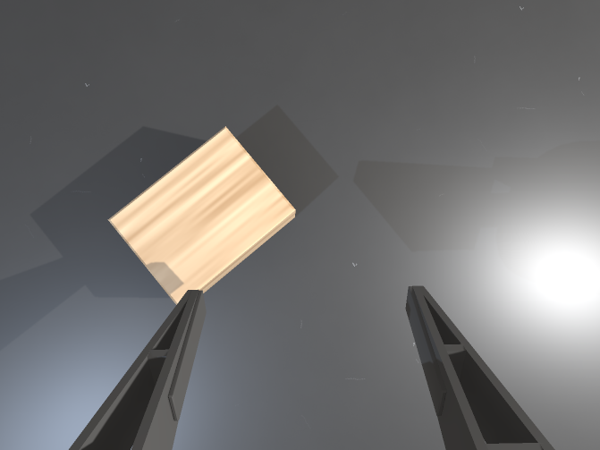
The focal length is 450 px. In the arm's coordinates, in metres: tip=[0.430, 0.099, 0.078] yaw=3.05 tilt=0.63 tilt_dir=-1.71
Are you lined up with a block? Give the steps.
Block: at (203, 216)
Spot straight below the gripper: (299, 279)
Error right in the picture: about -0.048 m
Error up in the picture: about 0.035 m
Picture right, in the arm's axes = (cos(yaw), sin(yaw)) = (cos(3.05), sin(3.05)) = (-0.996, 0.091)
Picture up, in the arm's axes = (-sin(yaw), cos(yaw)) = (-0.091, -0.996)
Move = error right * picture right + error up * picture up = -0.048 * (-0.996, 0.091) + 0.035 * (-0.091, -0.996) = (0.045, -0.039) m
Goal = tip + move = (0.430, 0.099) + (0.045, -0.039) = (0.475, 0.060) m
Length of the move = sqrt(0.045^2 + (-0.039)^2) = 0.060 m
Lined up (within 0.02 m)? 0.060 >= 0.02, so no
